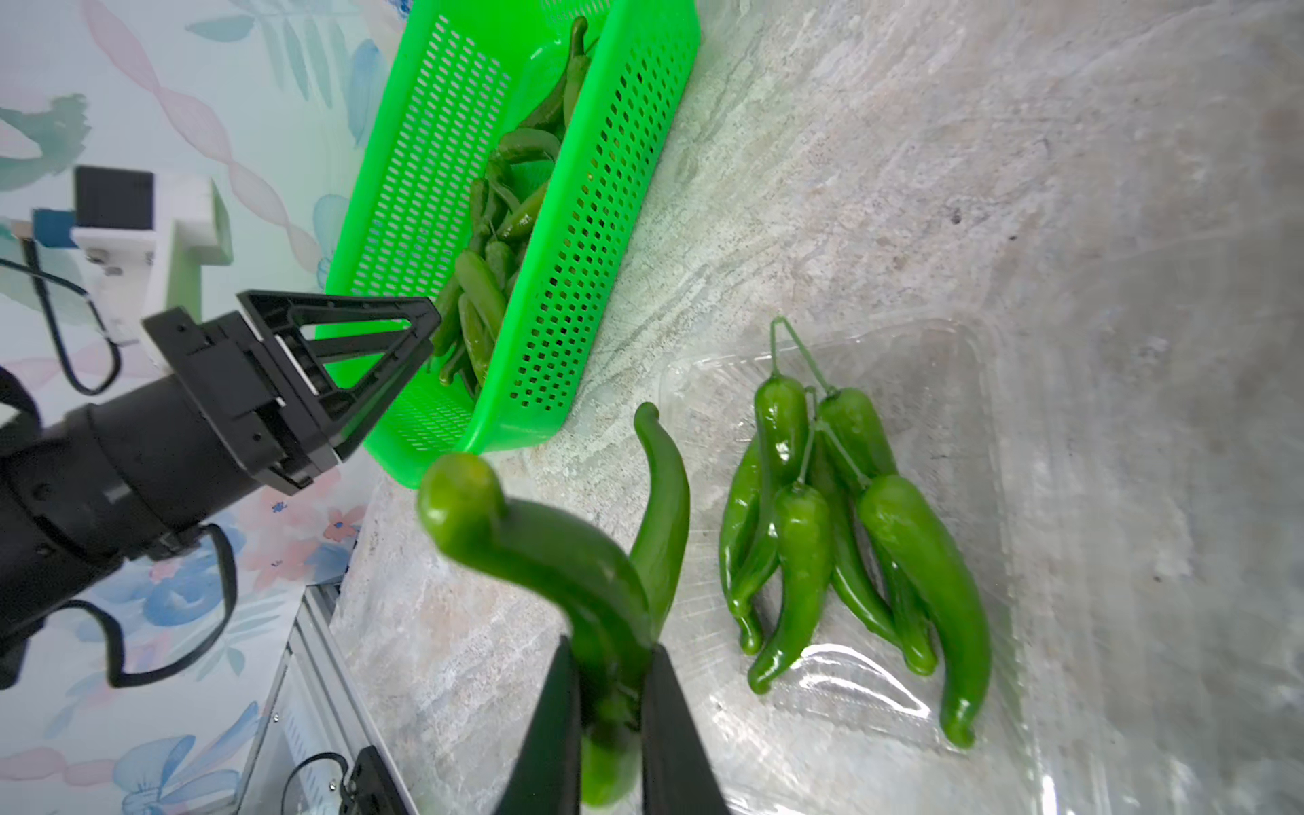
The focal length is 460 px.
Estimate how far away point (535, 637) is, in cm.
31.3
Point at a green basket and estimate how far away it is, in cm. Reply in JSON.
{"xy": [482, 55], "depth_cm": 40.4}
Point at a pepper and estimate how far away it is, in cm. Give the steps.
Position in the image: (898, 516)
Opposite edges: (888, 475), (979, 710)
Span in pixels = √((979 - 888)² + (710 - 475)²) = 252 px
True span ≈ 8.7 cm
Depth = focal length × true span / span in pixels = 460 × 8.7 / 252 = 15.9 cm
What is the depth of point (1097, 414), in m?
0.17
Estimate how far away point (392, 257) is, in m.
0.40
